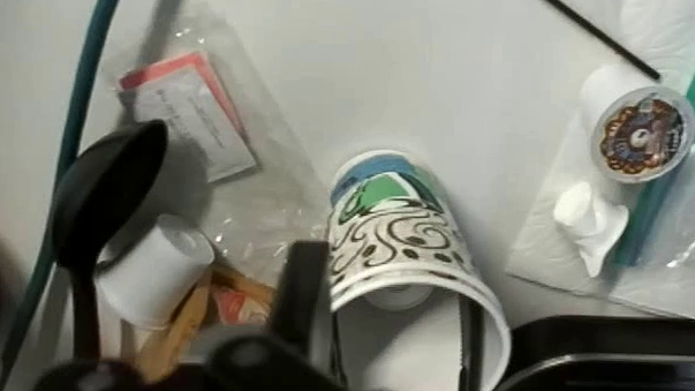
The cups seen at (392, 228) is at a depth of 0.370 metres.
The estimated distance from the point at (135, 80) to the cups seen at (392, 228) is 0.148 metres.
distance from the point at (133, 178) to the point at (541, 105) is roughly 0.208 metres
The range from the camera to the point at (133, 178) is 0.420 metres.
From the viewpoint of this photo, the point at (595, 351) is 0.480 metres away.
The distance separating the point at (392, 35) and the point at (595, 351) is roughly 0.218 metres.
